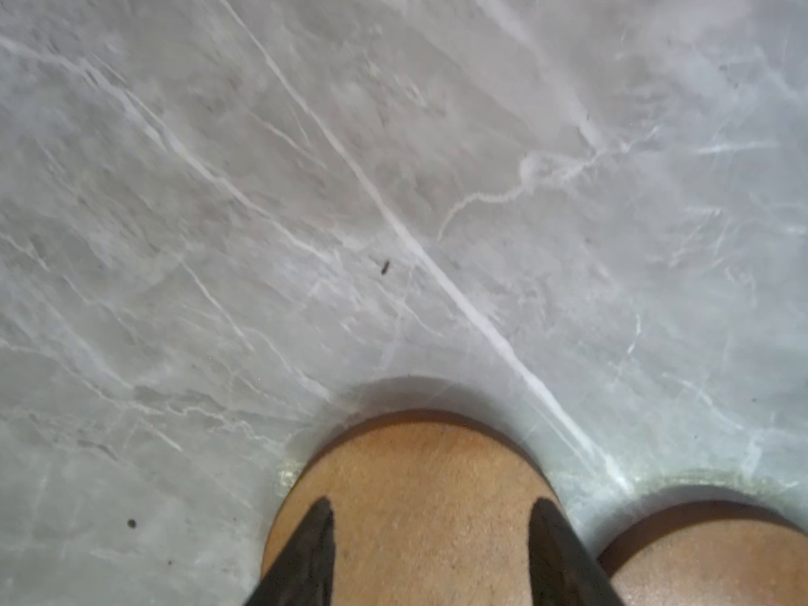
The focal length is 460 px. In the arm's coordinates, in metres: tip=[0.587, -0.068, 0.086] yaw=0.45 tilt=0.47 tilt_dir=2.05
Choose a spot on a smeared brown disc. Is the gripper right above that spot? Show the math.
Smeared brown disc: at (745, 601)
Spot straight below the gripper: (431, 430)
Error right in the image ≈ 0.106 m
Error up in the image ≈ -0.054 m
Image right, in the arm's axes = (cos(yaw), sin(yaw)) = (cos(0.45), sin(0.45)) = (0.900, 0.435)
Image up, in the arm's axes = (-sin(yaw), cos(yaw)) = (-0.435, 0.900)
Move = error right * image right + error up * image up = 0.106 * (0.900, 0.435) + (-0.054) * (-0.435, 0.900) = (0.119, -0.002) m
Target = tip + move = (0.587, -0.068) + (0.119, -0.002) = (0.706, -0.070) m
Distance to move = sqrt(0.119^2 + (-0.002)^2) = 0.119 m
Lined up (within 0.02 m)? 0.119 >= 0.02, so no
